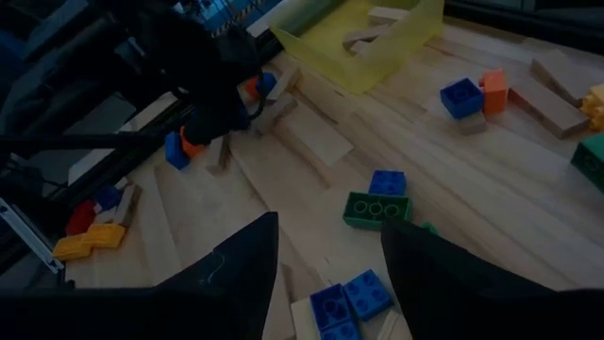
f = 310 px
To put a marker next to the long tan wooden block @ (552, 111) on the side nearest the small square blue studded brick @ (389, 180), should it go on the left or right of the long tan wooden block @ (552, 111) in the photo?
Left
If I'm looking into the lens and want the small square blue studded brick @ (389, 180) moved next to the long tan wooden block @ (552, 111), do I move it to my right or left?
Left
